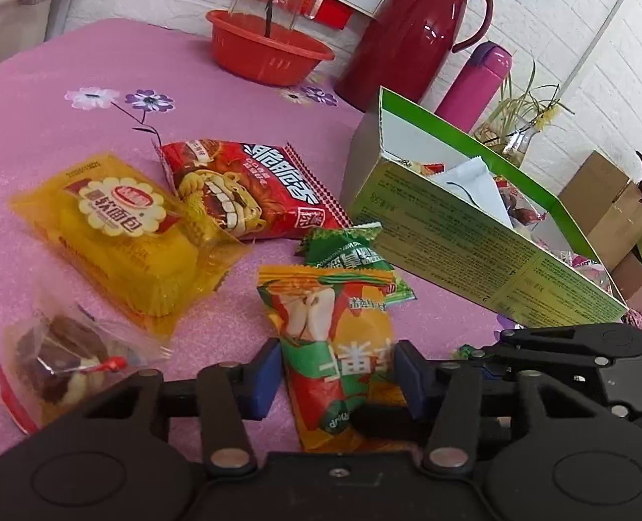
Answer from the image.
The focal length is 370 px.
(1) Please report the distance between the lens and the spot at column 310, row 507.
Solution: 4.8 cm
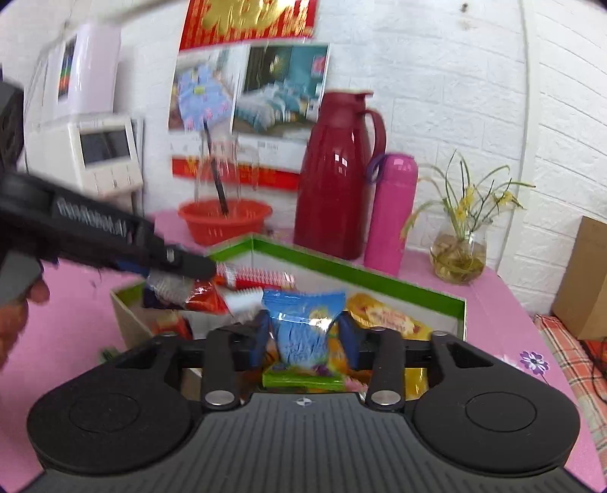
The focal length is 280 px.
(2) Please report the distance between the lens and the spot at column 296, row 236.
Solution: 53.4 cm
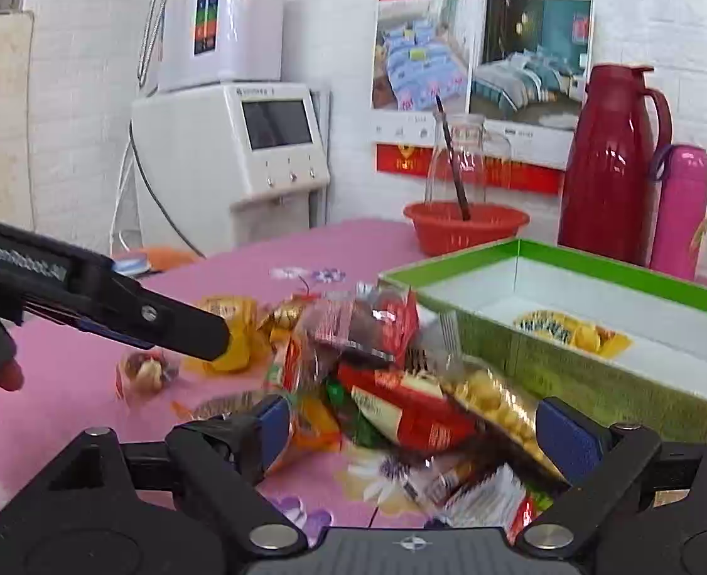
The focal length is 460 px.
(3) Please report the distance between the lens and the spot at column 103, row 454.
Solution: 7.3 cm
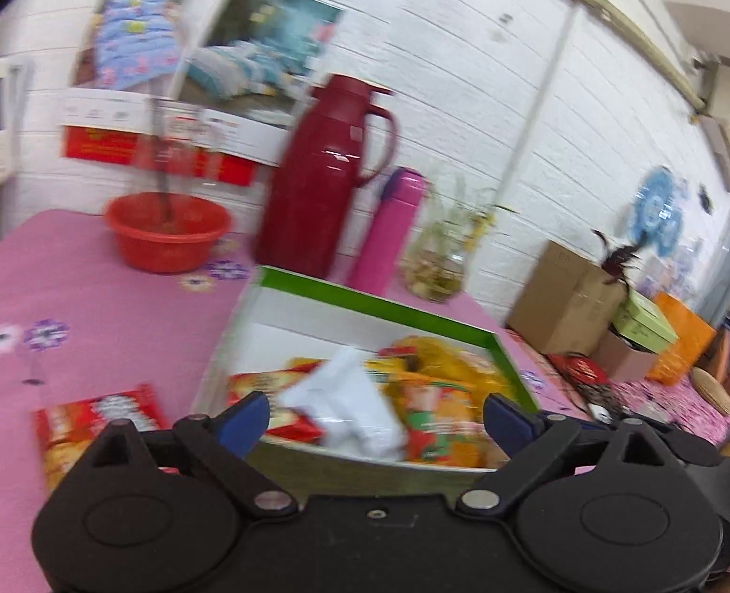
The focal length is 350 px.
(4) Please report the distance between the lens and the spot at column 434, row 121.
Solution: 56.5 cm
